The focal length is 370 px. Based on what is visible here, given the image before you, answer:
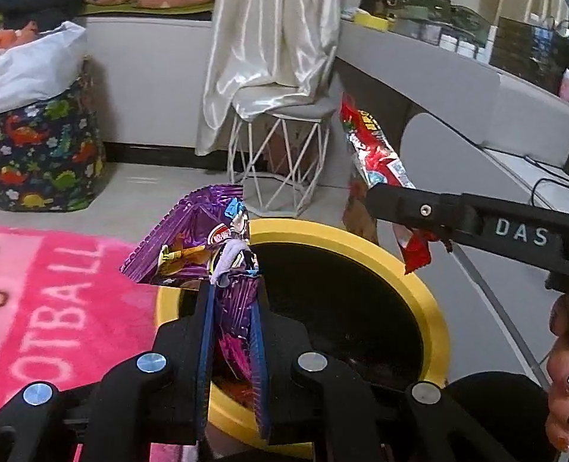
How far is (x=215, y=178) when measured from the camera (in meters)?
1.521

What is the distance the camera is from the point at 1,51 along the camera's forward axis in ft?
2.455

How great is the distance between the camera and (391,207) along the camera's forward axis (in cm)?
18.2

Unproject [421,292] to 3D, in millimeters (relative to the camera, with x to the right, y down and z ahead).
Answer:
(147, 65, 367)

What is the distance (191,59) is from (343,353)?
48.02 inches

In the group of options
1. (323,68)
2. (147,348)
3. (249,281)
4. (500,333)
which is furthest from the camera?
(323,68)

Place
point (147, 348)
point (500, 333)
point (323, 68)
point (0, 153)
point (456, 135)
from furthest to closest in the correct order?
1. point (323, 68)
2. point (0, 153)
3. point (456, 135)
4. point (500, 333)
5. point (147, 348)

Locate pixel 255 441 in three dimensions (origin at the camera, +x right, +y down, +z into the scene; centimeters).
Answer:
(-1.4, 13.8, 21.2)

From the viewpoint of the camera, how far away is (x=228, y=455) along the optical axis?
9.37 inches

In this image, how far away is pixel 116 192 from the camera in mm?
1302

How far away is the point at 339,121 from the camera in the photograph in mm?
1474

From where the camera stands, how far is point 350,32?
3.625 ft

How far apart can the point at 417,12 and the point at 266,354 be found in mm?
1352

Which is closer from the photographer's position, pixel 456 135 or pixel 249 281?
pixel 249 281

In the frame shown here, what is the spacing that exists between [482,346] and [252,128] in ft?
3.340

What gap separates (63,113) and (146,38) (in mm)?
481

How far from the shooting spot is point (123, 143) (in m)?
1.426

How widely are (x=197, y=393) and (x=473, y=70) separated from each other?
704mm

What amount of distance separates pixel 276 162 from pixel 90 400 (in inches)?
56.51

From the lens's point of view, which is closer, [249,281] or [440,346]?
[249,281]

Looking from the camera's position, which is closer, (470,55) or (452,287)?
(452,287)

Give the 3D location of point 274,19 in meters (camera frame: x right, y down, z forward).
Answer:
(-0.014, -0.713, 1.099)

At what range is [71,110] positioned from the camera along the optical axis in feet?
3.112
